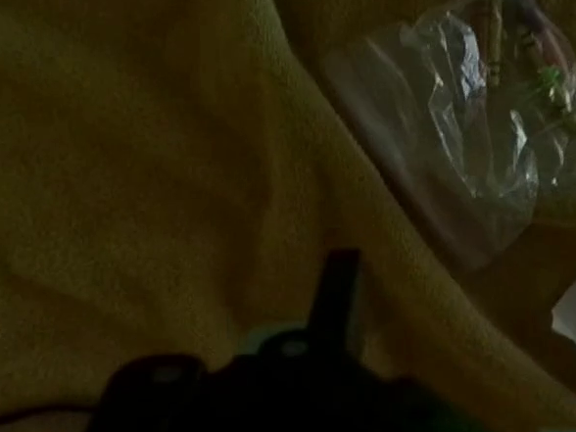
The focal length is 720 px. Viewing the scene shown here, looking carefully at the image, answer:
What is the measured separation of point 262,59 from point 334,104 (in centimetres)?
5.2

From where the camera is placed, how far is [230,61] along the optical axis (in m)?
0.46

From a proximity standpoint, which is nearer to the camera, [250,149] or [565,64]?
[565,64]

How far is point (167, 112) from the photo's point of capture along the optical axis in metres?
0.49

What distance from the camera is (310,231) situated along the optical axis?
1.567ft

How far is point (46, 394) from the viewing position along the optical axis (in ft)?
1.82

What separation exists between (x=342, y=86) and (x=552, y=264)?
0.18m

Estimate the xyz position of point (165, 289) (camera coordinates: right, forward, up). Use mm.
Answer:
(-80, 510, -49)

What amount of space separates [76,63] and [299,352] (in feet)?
1.38

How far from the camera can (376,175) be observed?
0.45 meters

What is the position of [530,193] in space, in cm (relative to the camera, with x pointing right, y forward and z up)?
(15.1, 43.3, 1.4)

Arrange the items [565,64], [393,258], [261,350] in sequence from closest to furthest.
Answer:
[261,350]
[565,64]
[393,258]

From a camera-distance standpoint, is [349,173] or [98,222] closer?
[349,173]

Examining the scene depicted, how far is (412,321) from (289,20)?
8.47 inches

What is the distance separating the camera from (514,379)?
18.60 inches

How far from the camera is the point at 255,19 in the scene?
1.457 feet

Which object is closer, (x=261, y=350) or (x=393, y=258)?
(x=261, y=350)

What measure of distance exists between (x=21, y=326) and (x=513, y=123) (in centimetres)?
36.6

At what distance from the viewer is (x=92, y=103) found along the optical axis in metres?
0.50

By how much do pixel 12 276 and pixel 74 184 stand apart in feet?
0.27

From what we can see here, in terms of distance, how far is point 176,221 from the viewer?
506 mm

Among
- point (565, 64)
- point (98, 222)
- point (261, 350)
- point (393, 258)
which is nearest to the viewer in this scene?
point (261, 350)

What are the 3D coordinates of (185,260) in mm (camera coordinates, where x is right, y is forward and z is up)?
(-66, 505, -29)
